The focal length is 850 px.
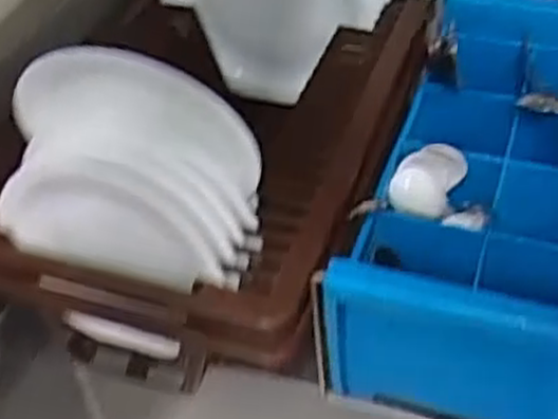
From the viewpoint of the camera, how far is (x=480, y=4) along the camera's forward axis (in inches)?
33.76

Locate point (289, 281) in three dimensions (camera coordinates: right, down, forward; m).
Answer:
(0.008, 0.053, 0.636)

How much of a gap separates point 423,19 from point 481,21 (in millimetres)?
72

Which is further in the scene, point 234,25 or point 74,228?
point 234,25

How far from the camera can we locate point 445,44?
818mm

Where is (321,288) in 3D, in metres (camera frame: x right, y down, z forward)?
(0.031, 0.056, 0.615)

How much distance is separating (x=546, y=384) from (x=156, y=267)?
0.309 meters

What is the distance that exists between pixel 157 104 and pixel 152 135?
0.029m

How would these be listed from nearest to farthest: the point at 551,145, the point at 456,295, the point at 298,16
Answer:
the point at 456,295 < the point at 551,145 < the point at 298,16

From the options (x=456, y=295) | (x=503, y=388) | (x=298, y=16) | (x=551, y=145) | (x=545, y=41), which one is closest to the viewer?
(x=456, y=295)

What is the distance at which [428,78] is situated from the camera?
803 millimetres

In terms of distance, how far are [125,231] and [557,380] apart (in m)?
0.339

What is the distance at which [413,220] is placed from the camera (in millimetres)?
678

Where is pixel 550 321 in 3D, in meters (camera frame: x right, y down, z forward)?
(0.179, 0.073, 0.566)

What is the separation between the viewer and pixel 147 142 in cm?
63.4

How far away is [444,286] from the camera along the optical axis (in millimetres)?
590

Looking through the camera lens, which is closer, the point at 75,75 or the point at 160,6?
the point at 75,75

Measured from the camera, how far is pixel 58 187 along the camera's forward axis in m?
0.633

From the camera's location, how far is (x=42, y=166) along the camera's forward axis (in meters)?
0.624

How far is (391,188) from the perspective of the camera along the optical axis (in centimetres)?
77.8

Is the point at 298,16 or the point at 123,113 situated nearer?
the point at 123,113

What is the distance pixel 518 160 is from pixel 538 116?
4.6 centimetres

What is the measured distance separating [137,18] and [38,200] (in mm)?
342
